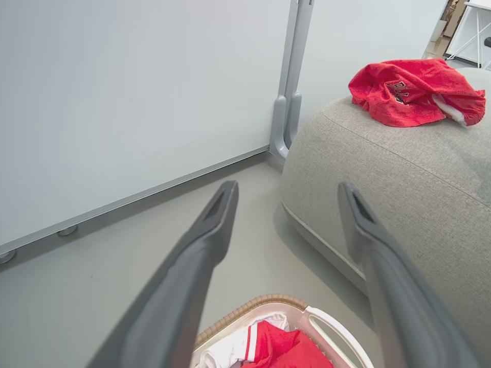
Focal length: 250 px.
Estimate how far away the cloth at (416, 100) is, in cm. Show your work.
True span ≈ 11.1 cm
Edges: (416, 59), (417, 125)
Apparent span = √((417 - 416)² + (125 - 59)²) = 66 px
Depth = focal length × true span / apparent span = 250 × 11.1 / 66 = 42.0 cm
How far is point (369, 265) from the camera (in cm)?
7.8
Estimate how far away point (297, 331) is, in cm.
35.2
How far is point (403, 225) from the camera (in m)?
0.353
